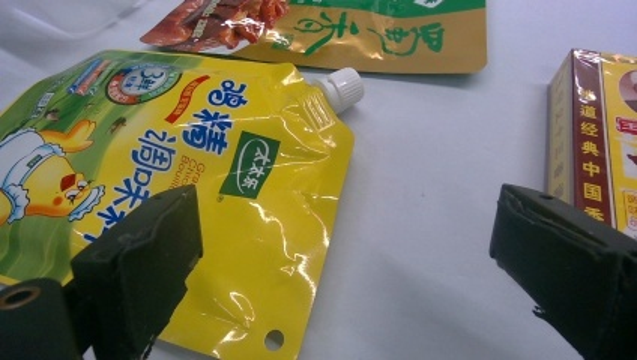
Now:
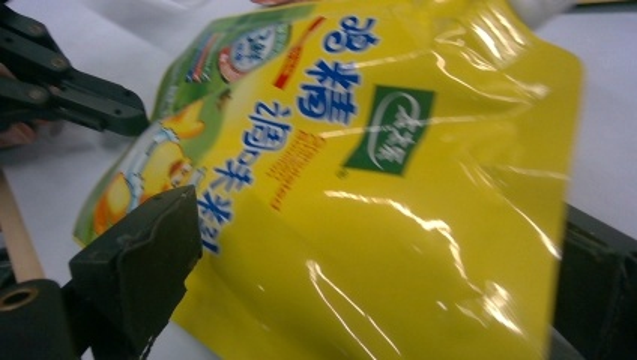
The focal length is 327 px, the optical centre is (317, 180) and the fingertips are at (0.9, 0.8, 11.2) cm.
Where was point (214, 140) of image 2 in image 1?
[102, 153]
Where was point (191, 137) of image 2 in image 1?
[78, 150]
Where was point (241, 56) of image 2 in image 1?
[131, 84]
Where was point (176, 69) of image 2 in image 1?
[55, 80]
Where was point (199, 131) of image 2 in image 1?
[87, 146]
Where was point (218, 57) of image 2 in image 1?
[108, 81]
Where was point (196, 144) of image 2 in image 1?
[83, 157]
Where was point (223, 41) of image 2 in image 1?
[114, 68]
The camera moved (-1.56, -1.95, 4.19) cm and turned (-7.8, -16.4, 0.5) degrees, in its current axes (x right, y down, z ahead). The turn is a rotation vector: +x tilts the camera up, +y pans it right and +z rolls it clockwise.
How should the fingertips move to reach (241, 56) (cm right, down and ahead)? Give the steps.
In image 1: (131, 84)
Lens distortion: small
With the camera's turn undone = (131, 84) rotated by (7.8, 16.4, -0.5) degrees = (234, 48)
Parallax in y = 48 − 56 = -8 px, too small to triangulate
Depth by eye ≈ 14.5 cm
Right of the camera = (x − centre x) × depth / focal length = (241 − 317) × 14.5 / 327 = -3.4 cm
Down from the camera = (y − centre y) × depth / focal length = (56 − 180) × 14.5 / 327 = -5.5 cm
Offset = (right, down, depth) − fingertips = (-3.4, -5.5, 14.5) − (0.9, 0.8, 11.2) = (-4.3, -6.3, 3.3) cm
Is that point where the fingertips would close? no
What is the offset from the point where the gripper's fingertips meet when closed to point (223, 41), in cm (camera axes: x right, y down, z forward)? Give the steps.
In image 1: (114, 68)
Lens distortion: small
With the camera's turn undone = (114, 68) rotated by (7.8, 16.4, -0.5) degrees = (219, 34)
Parallax in y = 34 − 41 = -7 px, too small to triangulate
Depth by eye ≈ 15.8 cm
Right of the camera = (x − centre x) × depth / focal length = (223 − 317) × 15.8 / 327 = -4.5 cm
Down from the camera = (y − centre y) × depth / focal length = (41 − 180) × 15.8 / 327 = -6.7 cm
Offset = (right, down, depth) − fingertips = (-4.5, -6.7, 15.8) − (0.9, 0.8, 11.2) = (-5.4, -7.5, 4.6) cm
Is that point where the fingertips would close? no
